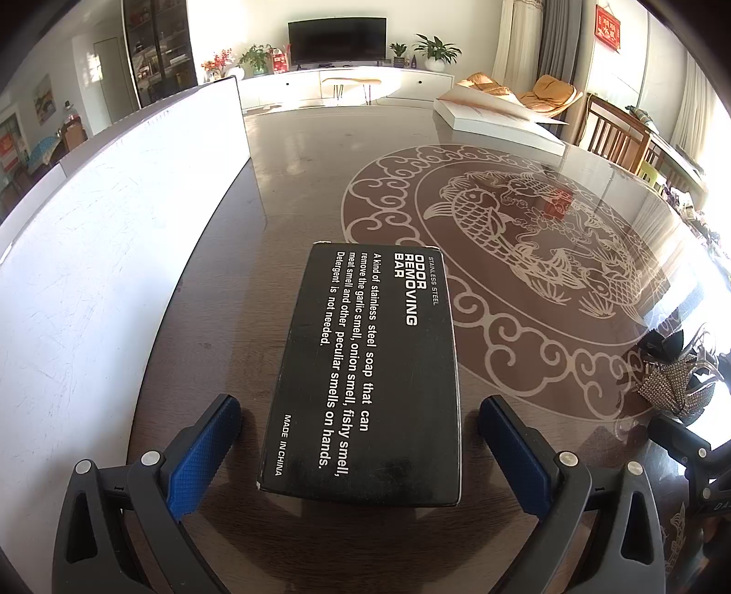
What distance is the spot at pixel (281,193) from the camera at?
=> 21.8 centimetres.
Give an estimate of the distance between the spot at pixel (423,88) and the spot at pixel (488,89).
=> 90.2 centimetres.
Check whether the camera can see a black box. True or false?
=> True.
